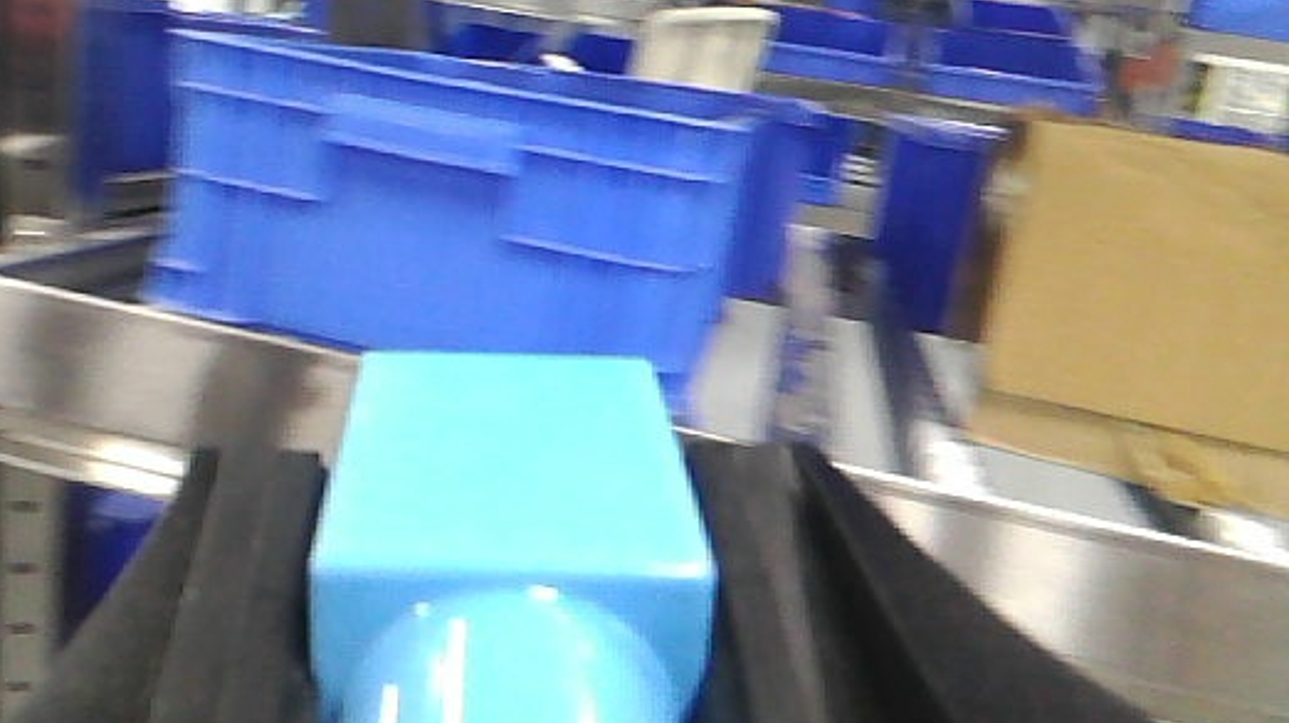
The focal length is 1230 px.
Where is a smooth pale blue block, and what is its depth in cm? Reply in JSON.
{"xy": [490, 472], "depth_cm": 10.2}
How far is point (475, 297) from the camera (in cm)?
68.1
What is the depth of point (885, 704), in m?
0.088
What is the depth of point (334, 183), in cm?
69.1
